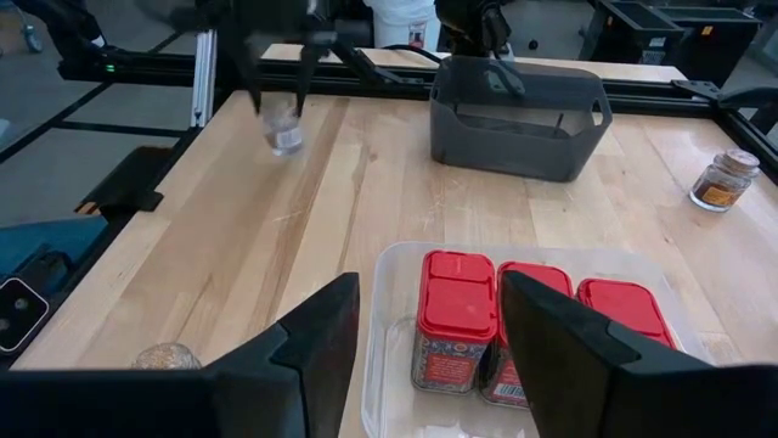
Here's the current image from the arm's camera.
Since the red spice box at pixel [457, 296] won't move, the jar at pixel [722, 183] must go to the left in the image to meet it.
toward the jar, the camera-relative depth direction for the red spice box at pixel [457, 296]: farther
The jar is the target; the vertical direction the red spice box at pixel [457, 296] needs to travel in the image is up.
